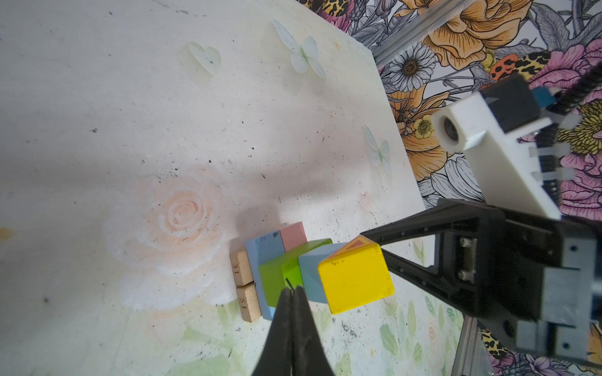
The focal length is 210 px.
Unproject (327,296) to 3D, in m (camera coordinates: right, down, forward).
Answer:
(0.020, 0.062, 0.121)

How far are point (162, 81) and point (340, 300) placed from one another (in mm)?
213

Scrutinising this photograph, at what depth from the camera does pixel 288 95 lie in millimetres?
298

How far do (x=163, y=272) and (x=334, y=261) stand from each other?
0.12 meters

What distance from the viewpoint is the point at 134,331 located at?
0.13m

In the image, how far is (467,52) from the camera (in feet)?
1.74

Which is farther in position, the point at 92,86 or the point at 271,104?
the point at 271,104

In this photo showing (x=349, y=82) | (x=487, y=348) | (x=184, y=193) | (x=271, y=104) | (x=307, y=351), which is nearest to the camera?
(x=307, y=351)

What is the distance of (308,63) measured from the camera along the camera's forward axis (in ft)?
1.17

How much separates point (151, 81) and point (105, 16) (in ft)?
0.18

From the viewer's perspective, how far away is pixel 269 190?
0.23 metres

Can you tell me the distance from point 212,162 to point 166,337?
0.13 meters

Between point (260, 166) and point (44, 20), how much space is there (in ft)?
0.60

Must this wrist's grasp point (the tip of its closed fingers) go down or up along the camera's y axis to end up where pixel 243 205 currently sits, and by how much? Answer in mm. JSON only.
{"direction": "up", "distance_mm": 29}

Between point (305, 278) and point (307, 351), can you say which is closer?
point (307, 351)

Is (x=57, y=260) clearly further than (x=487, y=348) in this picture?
No

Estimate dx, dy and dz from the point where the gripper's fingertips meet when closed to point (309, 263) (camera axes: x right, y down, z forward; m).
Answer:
(0.012, 0.001, 0.050)

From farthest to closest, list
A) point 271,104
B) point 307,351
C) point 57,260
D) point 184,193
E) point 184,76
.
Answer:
point 271,104 → point 184,76 → point 184,193 → point 57,260 → point 307,351

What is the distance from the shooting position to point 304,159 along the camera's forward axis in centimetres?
28.3

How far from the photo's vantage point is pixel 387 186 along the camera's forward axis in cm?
43.2

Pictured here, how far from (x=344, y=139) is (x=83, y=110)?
322 millimetres

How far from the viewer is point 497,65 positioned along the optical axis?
49.7 centimetres

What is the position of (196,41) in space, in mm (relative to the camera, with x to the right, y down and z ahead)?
(-101, -136, 221)

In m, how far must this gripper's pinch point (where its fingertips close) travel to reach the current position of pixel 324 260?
0.04

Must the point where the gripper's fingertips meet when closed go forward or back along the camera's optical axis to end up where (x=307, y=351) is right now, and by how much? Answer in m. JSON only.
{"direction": "back", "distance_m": 0.032}

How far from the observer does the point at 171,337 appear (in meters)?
0.14

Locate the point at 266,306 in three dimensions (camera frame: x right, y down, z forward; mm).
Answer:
(-21, 92, 166)
